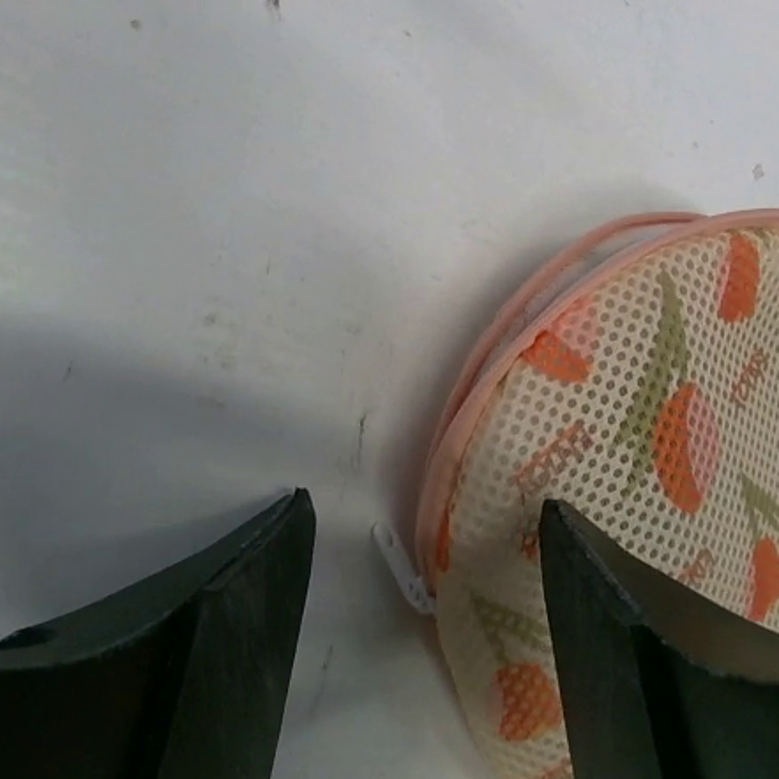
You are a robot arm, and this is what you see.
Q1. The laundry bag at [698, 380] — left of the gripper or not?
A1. Nope.

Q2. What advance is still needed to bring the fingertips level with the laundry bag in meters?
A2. 0.036 m.

